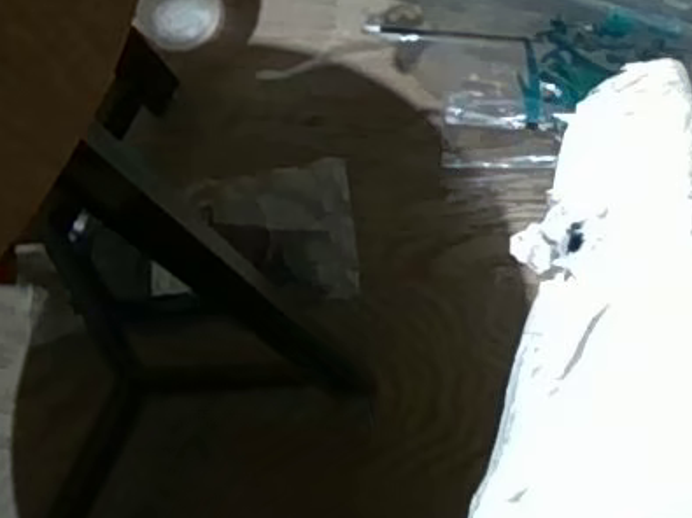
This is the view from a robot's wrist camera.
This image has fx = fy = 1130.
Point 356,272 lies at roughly 79.0 cm from the camera.
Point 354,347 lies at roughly 77.4 cm from the camera.
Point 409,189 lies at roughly 79.8 cm from the camera.
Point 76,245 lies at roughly 81.1 cm from the camera.
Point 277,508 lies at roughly 75.5 cm from the camera.
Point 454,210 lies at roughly 78.3 cm from the camera.
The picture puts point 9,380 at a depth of 82.5 cm.
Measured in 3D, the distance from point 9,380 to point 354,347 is 23.1 cm.
